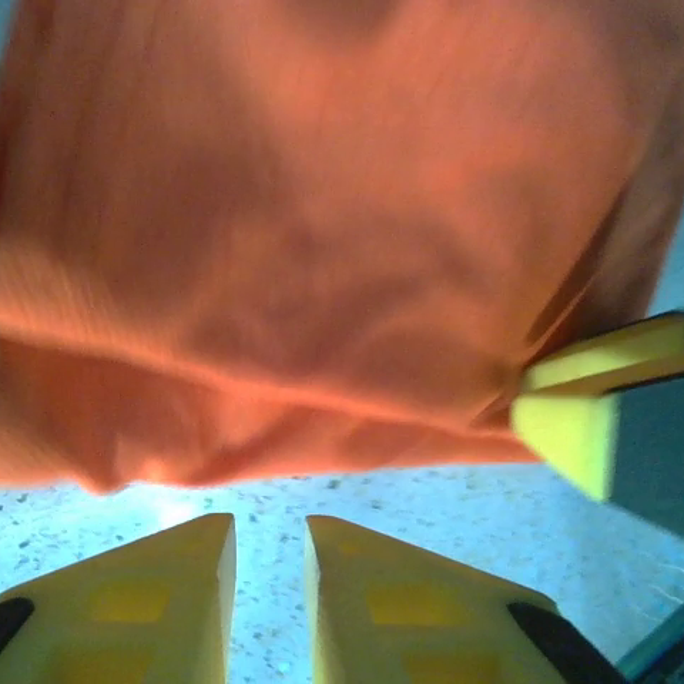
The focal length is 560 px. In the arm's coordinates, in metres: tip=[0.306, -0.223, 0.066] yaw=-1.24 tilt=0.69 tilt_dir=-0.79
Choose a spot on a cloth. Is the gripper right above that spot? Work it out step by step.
Cloth: at (275, 235)
Going straight down, the gripper lands at: (139, 447)
Gap right in the picture ≈ 0.040 m
Gap up in the picture ≈ 0.051 m
Picture right, in the arm's axes = (cos(yaw), sin(yaw)) = (cos(-1.24), sin(-1.24)) = (0.325, -0.946)
Picture up, in the arm's axes = (-sin(yaw), cos(yaw)) = (0.946, 0.325)
Move = gap right * picture right + gap up * picture up = 0.040 * (0.325, -0.946) + 0.051 * (0.946, 0.325) = (0.061, -0.021) m
New position = tip + move = (0.306, -0.223) + (0.061, -0.021) = (0.367, -0.244) m
Distance to move = sqrt(0.061^2 + (-0.021)^2) = 0.065 m
Lined up (within 0.02 m)? 0.065 >= 0.02, so no
